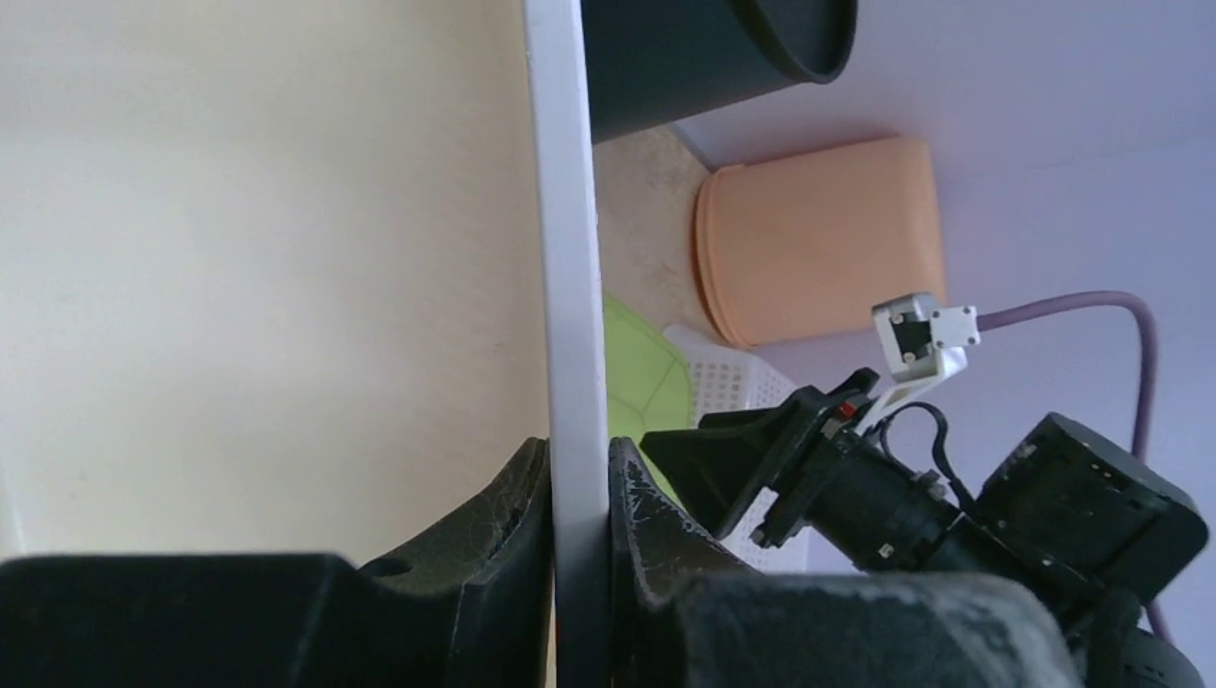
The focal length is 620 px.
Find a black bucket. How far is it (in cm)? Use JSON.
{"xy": [686, 56], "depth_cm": 33.1}
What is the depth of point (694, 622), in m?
0.03
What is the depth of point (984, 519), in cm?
28.6
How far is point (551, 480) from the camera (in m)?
0.11
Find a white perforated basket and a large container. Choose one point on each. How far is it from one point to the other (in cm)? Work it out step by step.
White perforated basket: pixel (736, 380), depth ≈ 64.5 cm
Large container: pixel (816, 225), depth ≈ 67.1 cm
Difference across the image ≈ 19.1 cm
Depth difference = 67.1 − 64.5 = 2.6 cm
Straight-line distance = √(difference across the image² + depth difference²) = √(19.1² + 2.6²) = 19.3 cm
